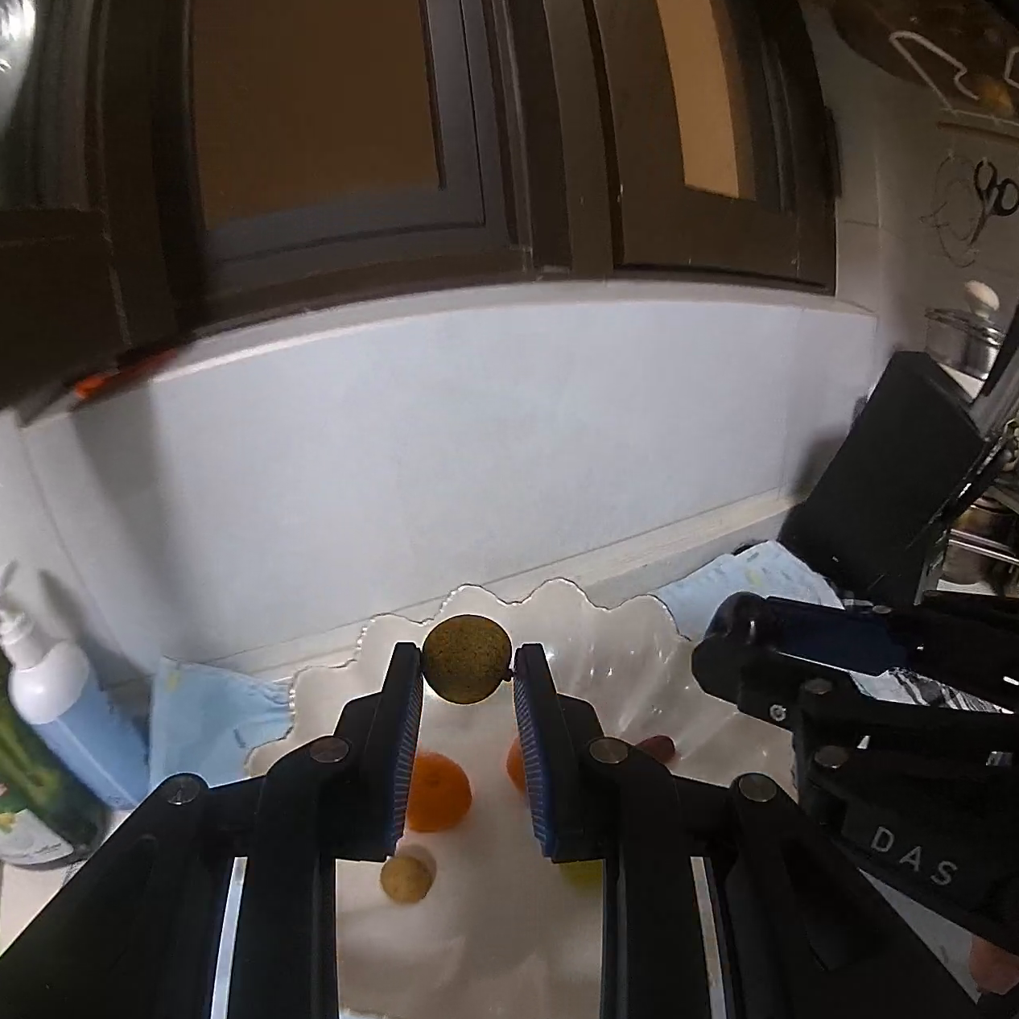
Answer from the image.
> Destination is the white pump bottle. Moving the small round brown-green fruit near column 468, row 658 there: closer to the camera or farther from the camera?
farther
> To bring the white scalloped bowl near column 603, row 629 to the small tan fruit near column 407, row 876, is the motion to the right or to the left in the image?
left
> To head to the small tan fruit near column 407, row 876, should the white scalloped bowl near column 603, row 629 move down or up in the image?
down
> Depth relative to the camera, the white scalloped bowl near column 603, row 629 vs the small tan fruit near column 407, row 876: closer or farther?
farther
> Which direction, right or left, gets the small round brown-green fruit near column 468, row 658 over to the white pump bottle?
left
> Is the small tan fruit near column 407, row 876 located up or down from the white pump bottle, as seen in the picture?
down
